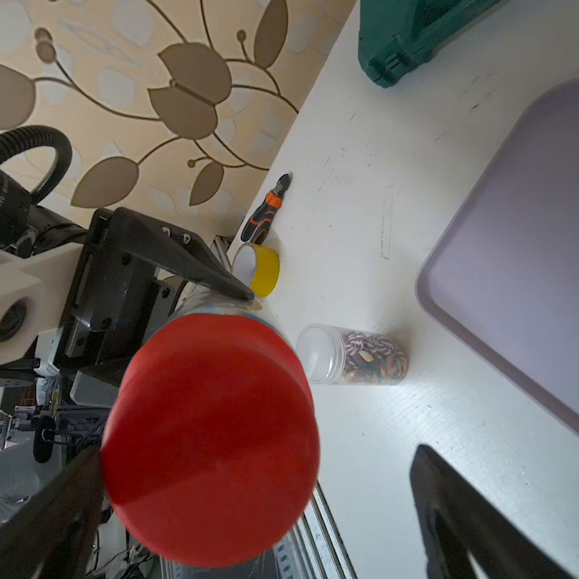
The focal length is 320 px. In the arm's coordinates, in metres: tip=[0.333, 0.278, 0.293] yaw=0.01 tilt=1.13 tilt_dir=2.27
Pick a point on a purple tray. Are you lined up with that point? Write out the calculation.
Purple tray: pixel (556, 200)
Where the gripper would land if lowered straight down: (251, 468)
Gap right in the picture: about 0.044 m
Gap up in the picture: about 0.165 m
Picture right, in the arm's axes = (cos(yaw), sin(yaw)) = (cos(0.01), sin(0.01)) = (1.000, 0.010)
Picture up, in the arm's axes = (-sin(yaw), cos(yaw)) = (-0.010, 1.000)
Move = gap right * picture right + gap up * picture up = 0.044 * (1.000, 0.010) + 0.165 * (-0.010, 1.000) = (0.042, 0.165) m
Goal = tip + move = (0.333, 0.278) + (0.042, 0.165) = (0.375, 0.443) m
Distance to move = sqrt(0.042^2 + 0.165^2) = 0.170 m
Lined up (within 0.02 m)? 0.170 >= 0.02, so no
